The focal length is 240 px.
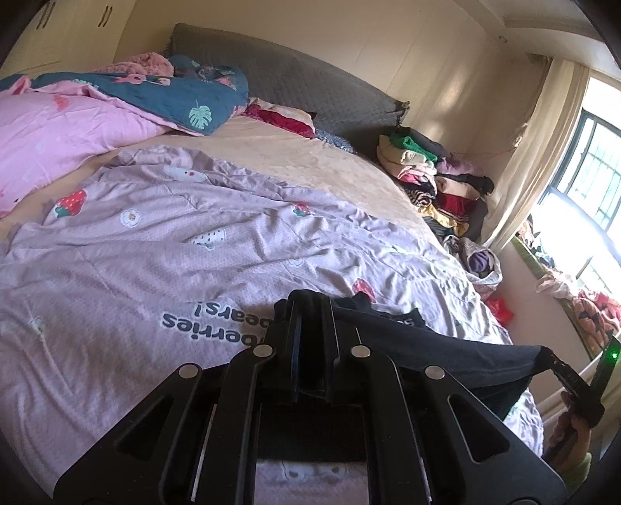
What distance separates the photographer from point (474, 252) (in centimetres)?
143.6

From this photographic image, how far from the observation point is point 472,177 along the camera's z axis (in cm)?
162.2

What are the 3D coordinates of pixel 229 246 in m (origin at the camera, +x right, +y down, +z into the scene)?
(-0.125, -0.002, 0.362)

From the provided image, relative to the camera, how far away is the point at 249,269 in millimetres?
346

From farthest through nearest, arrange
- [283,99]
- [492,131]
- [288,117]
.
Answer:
[492,131] > [283,99] > [288,117]

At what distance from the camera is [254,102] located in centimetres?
137.4

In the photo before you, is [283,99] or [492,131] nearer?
[283,99]

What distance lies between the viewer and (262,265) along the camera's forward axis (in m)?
0.363

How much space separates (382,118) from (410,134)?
1.271 ft

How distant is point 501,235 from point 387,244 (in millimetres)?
1554

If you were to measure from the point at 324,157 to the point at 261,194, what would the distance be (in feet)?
2.540

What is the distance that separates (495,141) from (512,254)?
3.886 feet

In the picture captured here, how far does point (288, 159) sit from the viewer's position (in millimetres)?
920

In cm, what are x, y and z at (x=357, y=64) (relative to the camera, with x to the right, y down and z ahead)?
(42.2, -162.7, 164.2)

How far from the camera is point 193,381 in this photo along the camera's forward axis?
5.9 cm

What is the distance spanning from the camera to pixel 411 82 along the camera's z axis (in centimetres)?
173.6

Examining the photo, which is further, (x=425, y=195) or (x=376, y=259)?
(x=425, y=195)

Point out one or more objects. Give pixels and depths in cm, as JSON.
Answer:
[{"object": "bed", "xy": [163, 249], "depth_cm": 28.9}]
